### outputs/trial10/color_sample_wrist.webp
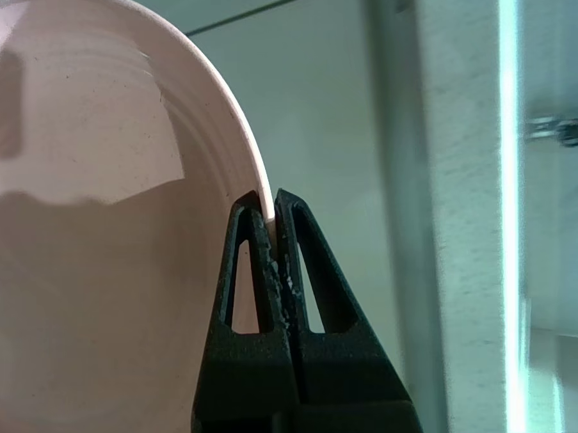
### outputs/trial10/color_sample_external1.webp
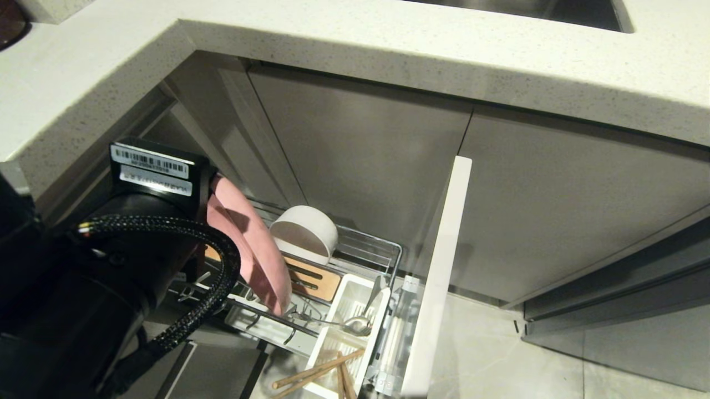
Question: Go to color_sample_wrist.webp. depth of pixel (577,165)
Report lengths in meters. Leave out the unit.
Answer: 0.726

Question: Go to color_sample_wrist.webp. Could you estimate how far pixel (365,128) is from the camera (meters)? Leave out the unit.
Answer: 0.289

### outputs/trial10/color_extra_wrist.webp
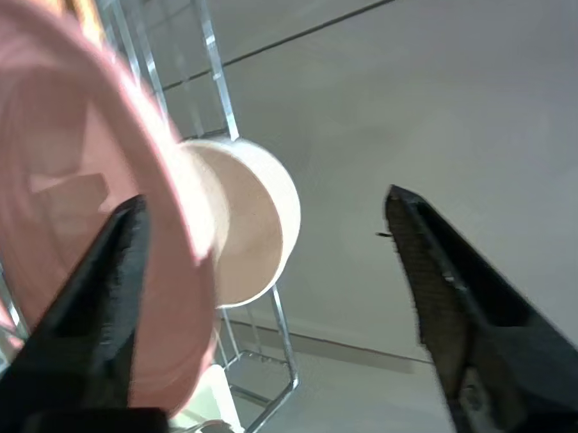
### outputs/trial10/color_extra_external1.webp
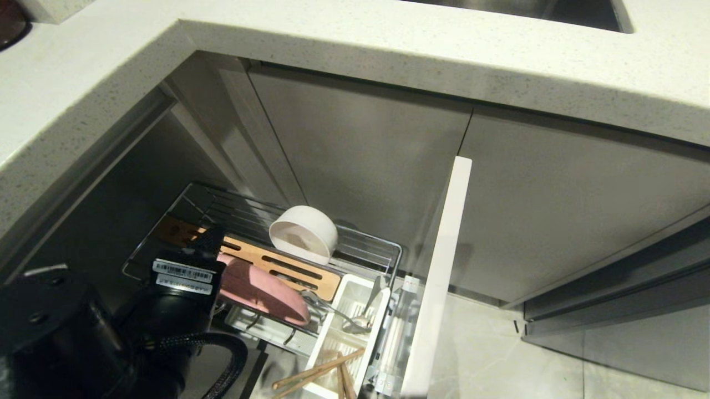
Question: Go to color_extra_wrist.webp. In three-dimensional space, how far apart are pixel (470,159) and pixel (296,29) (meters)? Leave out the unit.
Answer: 0.173

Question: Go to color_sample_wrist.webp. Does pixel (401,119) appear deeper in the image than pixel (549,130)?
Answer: no

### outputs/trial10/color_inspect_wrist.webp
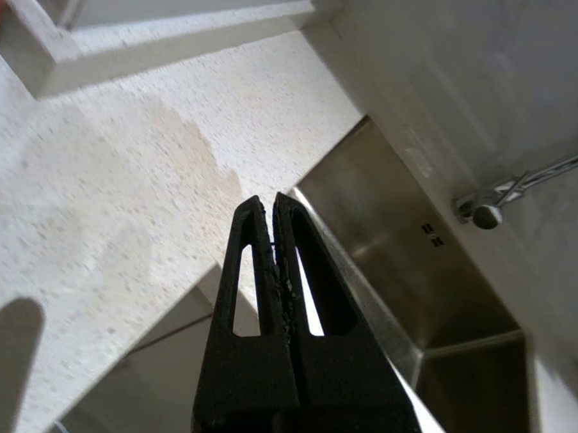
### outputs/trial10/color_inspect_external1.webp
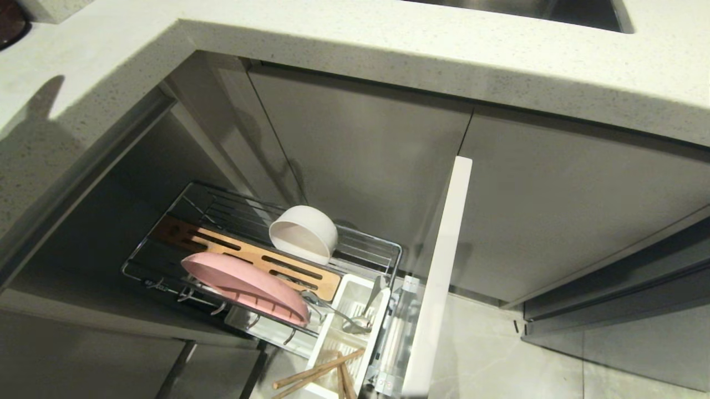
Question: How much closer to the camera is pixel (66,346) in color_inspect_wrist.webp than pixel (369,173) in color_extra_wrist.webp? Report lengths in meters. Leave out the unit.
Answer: 0.127

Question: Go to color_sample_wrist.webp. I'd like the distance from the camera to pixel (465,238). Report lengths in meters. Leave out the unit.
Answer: 0.266

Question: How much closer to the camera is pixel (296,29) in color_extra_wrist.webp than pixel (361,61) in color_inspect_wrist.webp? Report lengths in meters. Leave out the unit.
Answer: 0.436

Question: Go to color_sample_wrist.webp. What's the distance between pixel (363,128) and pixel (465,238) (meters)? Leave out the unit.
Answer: 0.096

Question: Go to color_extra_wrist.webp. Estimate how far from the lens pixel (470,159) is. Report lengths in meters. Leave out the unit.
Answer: 0.314

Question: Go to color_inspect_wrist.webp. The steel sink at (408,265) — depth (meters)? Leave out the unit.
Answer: 0.830

